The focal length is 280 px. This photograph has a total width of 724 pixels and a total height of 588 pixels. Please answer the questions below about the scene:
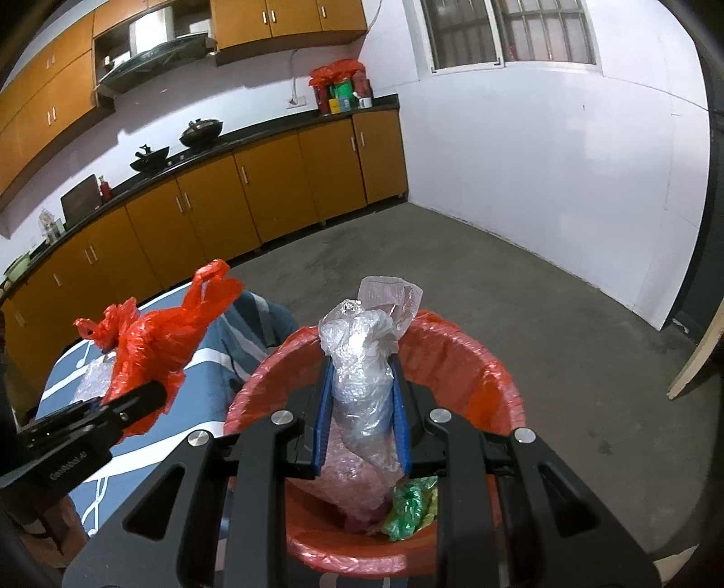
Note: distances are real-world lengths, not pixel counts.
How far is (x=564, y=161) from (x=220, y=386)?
1.38 metres

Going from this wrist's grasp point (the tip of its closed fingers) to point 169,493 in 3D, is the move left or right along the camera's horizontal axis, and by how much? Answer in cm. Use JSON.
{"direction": "left", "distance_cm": 5.1}

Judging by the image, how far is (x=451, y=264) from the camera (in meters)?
1.31

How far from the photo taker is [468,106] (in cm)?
118.3

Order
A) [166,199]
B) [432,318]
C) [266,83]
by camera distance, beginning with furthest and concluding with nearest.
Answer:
[266,83] > [166,199] > [432,318]

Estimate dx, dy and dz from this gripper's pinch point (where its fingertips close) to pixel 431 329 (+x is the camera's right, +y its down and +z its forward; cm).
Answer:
(7.7, 0.3, 17.7)

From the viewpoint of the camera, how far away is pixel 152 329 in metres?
0.13

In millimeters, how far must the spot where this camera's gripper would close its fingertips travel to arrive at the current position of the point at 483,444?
72

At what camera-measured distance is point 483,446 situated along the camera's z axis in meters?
0.07

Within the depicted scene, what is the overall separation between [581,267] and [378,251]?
108.5 cm

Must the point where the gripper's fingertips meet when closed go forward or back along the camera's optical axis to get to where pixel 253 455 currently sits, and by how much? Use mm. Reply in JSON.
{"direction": "back", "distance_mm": 70}

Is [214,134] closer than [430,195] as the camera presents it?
Yes

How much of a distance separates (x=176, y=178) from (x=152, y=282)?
684 mm

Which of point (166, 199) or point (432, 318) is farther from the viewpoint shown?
point (166, 199)

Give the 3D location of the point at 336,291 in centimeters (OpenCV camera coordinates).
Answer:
(-11.8, -1.3, 129.1)

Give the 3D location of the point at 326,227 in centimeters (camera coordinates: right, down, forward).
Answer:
(-25.5, -48.1, 193.8)

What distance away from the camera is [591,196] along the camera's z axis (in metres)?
0.82

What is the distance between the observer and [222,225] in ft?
5.03

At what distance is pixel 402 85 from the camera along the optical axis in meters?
1.50

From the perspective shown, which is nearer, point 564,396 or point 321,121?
point 564,396

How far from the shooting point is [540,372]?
732mm

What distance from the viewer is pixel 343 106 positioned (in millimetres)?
1727

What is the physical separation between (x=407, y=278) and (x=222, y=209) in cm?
116.4

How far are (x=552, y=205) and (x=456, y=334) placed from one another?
3.857ft

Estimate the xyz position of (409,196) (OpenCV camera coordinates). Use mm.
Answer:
(371, -772, 2065)

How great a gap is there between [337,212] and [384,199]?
46.2cm

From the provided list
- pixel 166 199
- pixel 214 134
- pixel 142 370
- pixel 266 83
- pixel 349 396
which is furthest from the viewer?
pixel 266 83
